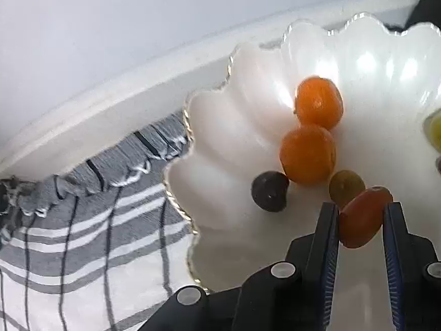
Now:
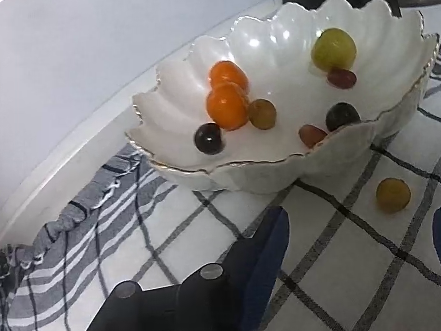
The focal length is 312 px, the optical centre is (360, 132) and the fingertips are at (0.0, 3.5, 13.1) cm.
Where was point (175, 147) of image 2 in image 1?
[224, 186]
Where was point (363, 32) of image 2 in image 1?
out of view
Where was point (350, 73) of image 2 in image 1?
out of view
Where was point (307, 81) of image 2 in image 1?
[411, 149]
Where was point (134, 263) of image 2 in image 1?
[146, 295]
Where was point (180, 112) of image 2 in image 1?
[247, 127]
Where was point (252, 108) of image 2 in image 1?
[337, 182]
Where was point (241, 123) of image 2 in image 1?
[316, 181]
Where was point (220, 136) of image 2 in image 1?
[285, 192]
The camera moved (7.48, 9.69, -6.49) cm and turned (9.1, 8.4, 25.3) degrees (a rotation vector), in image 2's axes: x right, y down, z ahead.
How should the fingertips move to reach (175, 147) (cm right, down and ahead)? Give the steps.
Match in image 1: (224, 186)
Lens distortion: large, but it has little effect on this depth
Without the rotation = (224, 186) rotated by (-9.1, -8.4, -25.3) degrees = (211, 316)
Disparity in y = 316 − 147 = 169 px
Pixels from centre = 316 − 132 = 184 px
Depth = (focal length × move down − pixels from centre × move ahead) / disparity = (312 × 9.69 − 184 × (-6.49)) / 169 = (3023.28 − (-1194.16)) / 169 = 4217.44 / 169 = 25.0 cm
Right of the camera ≈ -17.0 cm
Down from the camera ≈ 1.5 cm
From the fingertips = (right, down, depth) − fingertips = (-17.0, 1.5, 25.0) − (0.0, 3.5, 13.1) = (-17.0, -2.0, 11.9) cm
Would the fingertips close on that exact spot? no
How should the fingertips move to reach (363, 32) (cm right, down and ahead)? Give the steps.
Match in image 1: out of view, so can't triangulate
Estimated depth ≈ 33.7 cm
Right of the camera ≈ 0.4 cm
Down from the camera ≈ -11.1 cm
From the fingertips = (right, down, depth) − fingertips = (0.4, -11.1, 33.7) − (0.0, 3.5, 13.1) = (0.4, -14.6, 20.6) cm
Would the fingertips close on that exact spot? no
